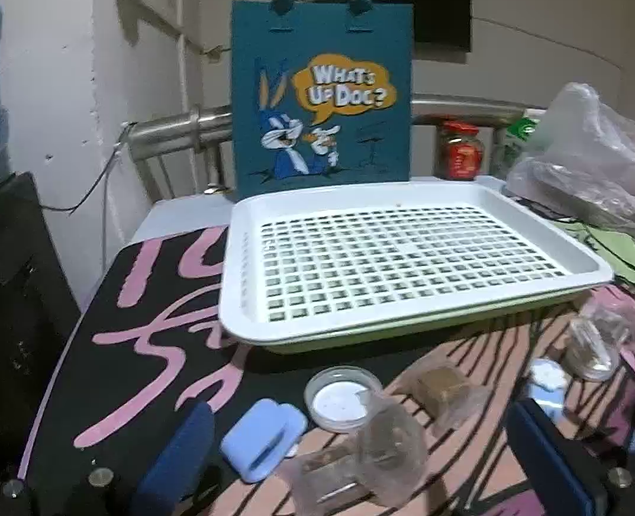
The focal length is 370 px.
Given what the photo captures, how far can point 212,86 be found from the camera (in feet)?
4.702

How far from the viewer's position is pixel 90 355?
23.1 cm

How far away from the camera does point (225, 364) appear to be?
8.76 inches

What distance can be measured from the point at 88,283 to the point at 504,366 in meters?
0.533

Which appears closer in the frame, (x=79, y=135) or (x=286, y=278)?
(x=286, y=278)

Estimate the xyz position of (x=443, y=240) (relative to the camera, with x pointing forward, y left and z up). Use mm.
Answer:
(343, -123, 19)

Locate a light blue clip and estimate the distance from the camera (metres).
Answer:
[261, 444], 0.145 metres

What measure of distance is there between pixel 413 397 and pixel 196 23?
1548mm

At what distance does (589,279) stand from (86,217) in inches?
22.61

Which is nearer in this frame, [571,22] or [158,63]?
[158,63]

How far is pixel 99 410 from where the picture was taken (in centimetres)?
18.5

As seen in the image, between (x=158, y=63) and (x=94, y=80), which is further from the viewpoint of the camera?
(x=158, y=63)

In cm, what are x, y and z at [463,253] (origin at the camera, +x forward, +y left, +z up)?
(31.8, -13.5, 0.6)

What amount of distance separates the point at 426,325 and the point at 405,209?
22.5 centimetres

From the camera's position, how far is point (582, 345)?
17.8cm

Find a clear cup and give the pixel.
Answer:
[392, 453]

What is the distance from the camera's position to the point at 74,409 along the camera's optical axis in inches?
7.25

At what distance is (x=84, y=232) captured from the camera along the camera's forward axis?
1.437 feet

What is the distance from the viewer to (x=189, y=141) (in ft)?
1.731

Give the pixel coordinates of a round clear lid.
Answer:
(341, 400)

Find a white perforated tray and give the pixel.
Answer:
[247,311]
